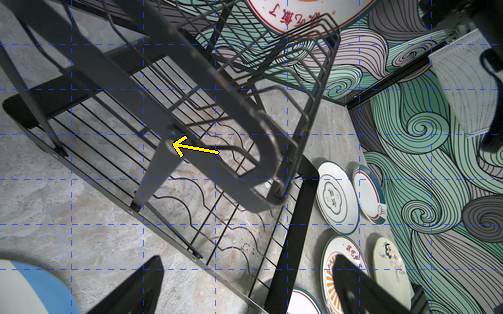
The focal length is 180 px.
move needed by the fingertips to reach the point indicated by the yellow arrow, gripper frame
I'd say 3.0 cm left, 6.1 cm up and 0.3 cm forward.
